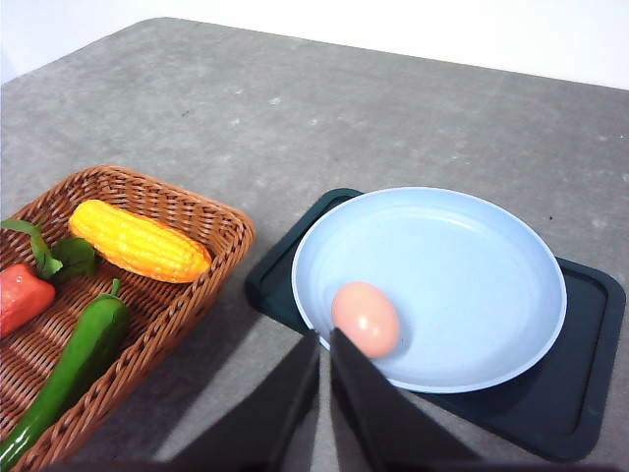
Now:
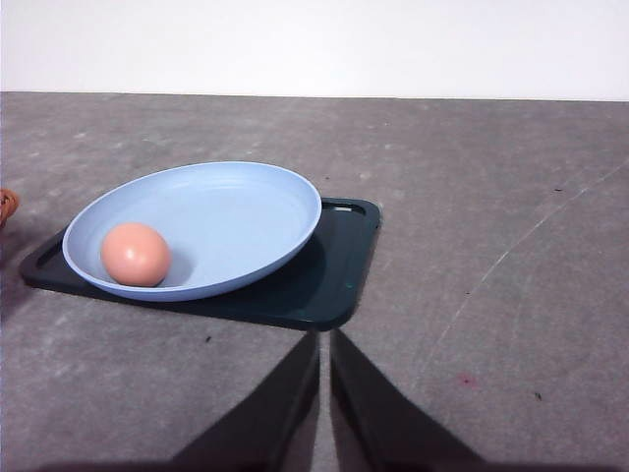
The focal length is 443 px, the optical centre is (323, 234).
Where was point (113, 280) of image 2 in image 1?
hidden
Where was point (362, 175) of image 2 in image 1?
[595, 221]
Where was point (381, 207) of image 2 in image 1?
[623, 284]
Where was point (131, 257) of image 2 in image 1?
[363, 327]
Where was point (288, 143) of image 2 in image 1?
[499, 149]
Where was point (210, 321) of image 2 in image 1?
[432, 408]
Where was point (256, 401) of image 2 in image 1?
on the gripper
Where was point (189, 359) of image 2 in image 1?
hidden
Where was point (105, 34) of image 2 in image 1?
out of view
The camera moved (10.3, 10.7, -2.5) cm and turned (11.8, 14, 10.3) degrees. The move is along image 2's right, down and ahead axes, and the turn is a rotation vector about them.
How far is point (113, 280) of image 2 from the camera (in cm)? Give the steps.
In image 1: hidden, so can't triangulate
Depth ≈ 31.6 cm
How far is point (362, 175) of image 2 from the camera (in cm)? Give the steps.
In image 1: (595, 221)
Lens distortion: small
Without the rotation = (595, 221) rotated by (-11.8, -14, -10.3) degrees = (466, 275)
Shift in x = 466 - 362 = 104 px
Pixels from centre = 466 - 323 = 143 px
Depth = (focal length × move right - pixels from centre × move ahead) / shift = (443 × 10.3 - 143 × (-2.5)) / 104 = (4562.9 - (-357.5)) / 104 = 4920.4 / 104 = 47.3 cm
